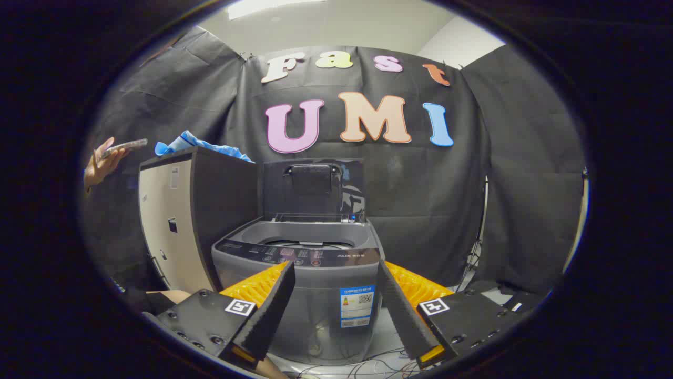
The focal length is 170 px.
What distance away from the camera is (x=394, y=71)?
692mm

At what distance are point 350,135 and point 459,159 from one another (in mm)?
577

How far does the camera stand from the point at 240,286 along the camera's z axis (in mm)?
87

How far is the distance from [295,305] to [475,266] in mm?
1205

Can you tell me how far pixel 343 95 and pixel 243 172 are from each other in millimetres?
604

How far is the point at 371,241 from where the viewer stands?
34.6cm

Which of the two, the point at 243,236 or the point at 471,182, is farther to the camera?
the point at 471,182

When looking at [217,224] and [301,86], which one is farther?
[301,86]

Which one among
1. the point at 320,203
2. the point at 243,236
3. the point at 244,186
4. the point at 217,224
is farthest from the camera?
the point at 320,203

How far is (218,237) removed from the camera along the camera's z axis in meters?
0.318

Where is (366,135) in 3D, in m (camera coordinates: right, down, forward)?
(0.110, -0.309, 0.710)

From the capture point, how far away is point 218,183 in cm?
33.4

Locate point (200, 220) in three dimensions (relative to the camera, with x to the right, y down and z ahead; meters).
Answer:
(-0.284, 0.055, 0.257)

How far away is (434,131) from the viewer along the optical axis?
715 mm

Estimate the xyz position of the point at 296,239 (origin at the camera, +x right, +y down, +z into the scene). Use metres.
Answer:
(-0.141, 0.157, 0.518)

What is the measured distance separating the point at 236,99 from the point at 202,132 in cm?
32.7

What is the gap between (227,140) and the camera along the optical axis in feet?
2.390

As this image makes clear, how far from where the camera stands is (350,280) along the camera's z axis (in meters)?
0.242

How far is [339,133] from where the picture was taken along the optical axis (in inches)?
28.16

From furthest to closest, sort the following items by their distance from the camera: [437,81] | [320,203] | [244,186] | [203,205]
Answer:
[437,81] → [320,203] → [244,186] → [203,205]

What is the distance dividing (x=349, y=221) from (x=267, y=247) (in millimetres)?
302

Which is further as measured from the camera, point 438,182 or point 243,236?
point 438,182

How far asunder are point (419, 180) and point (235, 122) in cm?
100.8
